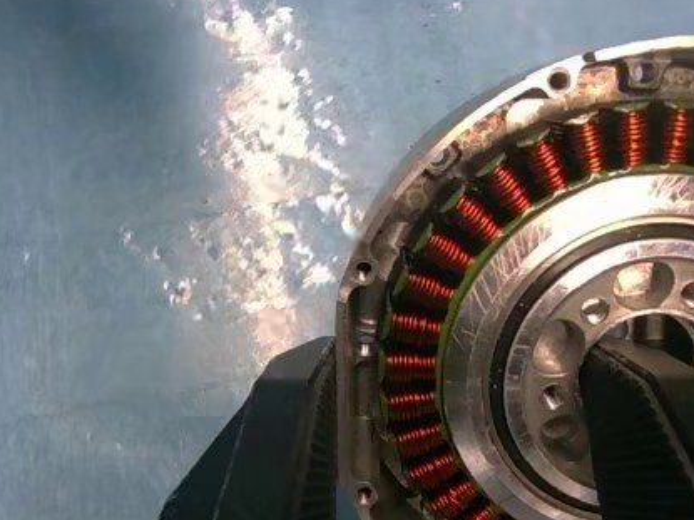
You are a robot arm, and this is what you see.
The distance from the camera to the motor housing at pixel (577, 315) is 10 centimetres.
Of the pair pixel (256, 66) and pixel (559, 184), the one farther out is pixel (256, 66).
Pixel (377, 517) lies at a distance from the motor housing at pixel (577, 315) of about 5 centimetres.
